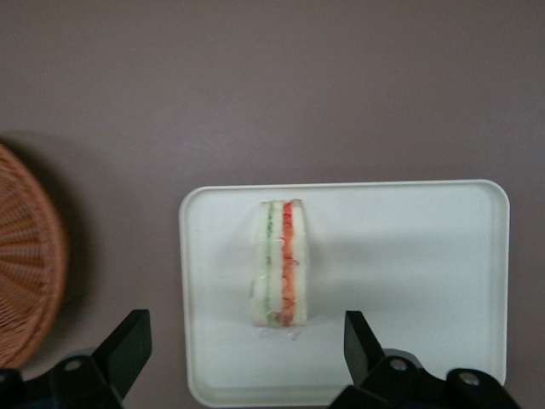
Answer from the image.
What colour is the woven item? It is reddish-brown.
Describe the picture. A wrapped sandwich with green and red fillings lies on a cream-white tray, with part of a wicker basket to the left and black gripper fingers at the bottom.
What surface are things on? A plain, flat greyish-brown surface.
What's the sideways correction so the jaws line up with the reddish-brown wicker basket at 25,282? left: 11 in
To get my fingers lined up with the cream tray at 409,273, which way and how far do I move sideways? right: 7 in
